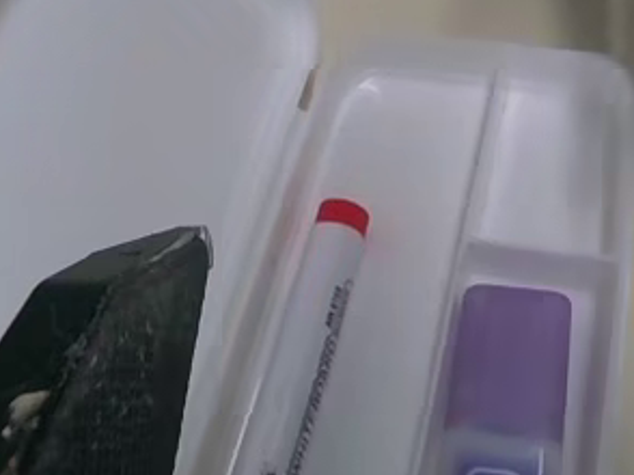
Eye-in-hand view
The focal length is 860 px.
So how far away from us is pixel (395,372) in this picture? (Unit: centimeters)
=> Looks like 20.3 centimeters.
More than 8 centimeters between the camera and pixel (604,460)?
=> yes
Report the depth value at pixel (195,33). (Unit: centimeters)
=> Its depth is about 19.8 centimeters.
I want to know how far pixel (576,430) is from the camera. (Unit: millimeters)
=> The camera is 188 millimeters from pixel (576,430).
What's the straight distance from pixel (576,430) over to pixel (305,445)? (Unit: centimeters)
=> About 6.1 centimeters.
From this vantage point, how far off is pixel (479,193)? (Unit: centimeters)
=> It's about 22.1 centimeters away.
